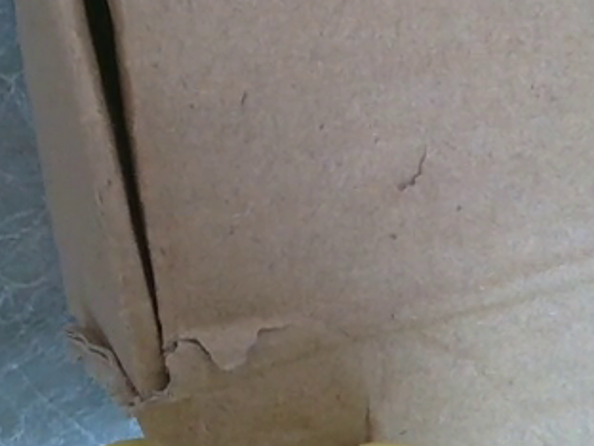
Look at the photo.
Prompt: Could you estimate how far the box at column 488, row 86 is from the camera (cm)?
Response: The distance between the lens and the box at column 488, row 86 is 8.7 cm.

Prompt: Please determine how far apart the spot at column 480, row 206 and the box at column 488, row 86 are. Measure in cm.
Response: The straight-line distance between the spot at column 480, row 206 and the box at column 488, row 86 is 1.4 cm.

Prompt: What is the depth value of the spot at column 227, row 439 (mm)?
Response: The camera is separated from the spot at column 227, row 439 by 82 mm.

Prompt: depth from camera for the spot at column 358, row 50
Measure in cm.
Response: The depth of the spot at column 358, row 50 is 8.0 cm.

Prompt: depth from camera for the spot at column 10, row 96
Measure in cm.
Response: The depth of the spot at column 10, row 96 is 11.8 cm.

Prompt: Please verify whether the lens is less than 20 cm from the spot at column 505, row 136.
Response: Yes.

